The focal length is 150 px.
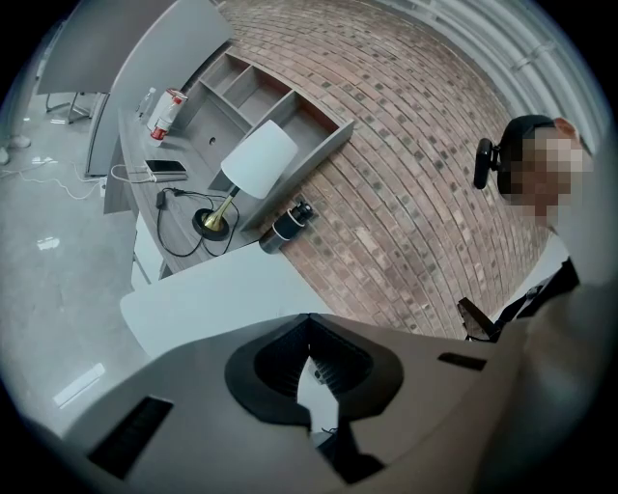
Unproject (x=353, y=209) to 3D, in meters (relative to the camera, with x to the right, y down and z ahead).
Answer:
(0.194, -0.142, 0.587)

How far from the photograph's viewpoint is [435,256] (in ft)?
1.77

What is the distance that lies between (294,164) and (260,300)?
0.55 m

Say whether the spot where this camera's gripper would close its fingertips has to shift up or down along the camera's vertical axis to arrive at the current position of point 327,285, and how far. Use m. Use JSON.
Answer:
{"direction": "down", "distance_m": 0.146}

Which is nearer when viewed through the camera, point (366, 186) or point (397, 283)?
point (366, 186)

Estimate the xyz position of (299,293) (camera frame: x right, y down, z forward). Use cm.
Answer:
(-3.2, 21.1, 59.5)

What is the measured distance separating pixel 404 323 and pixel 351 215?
64.1 cm

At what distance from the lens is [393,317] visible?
2.114ft

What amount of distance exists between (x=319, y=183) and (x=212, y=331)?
0.61 metres

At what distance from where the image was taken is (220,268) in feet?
1.21

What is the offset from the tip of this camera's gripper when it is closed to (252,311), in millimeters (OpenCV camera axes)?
(-158, 131, 255)

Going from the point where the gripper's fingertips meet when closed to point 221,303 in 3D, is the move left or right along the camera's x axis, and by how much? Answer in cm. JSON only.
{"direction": "left", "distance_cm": 21.5}

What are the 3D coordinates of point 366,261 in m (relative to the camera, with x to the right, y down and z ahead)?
(0.262, 0.081, 0.619)

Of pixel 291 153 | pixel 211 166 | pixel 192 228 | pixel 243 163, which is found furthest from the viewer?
pixel 211 166

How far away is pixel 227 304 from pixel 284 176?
17.20 inches

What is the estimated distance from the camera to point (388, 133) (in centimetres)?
48.3

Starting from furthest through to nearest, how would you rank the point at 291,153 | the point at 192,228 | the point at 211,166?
1. the point at 211,166
2. the point at 192,228
3. the point at 291,153

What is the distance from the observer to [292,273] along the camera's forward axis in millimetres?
649

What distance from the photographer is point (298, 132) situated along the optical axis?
54.5 cm

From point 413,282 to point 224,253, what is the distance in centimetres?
79.9

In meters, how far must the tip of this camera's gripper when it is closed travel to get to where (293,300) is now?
0.46

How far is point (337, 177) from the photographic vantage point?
0.57 meters

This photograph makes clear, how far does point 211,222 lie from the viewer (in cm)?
42.2

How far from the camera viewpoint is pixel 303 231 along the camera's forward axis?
655mm

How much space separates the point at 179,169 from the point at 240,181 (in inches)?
15.57

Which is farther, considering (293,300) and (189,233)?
(293,300)

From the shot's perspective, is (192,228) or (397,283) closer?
(192,228)
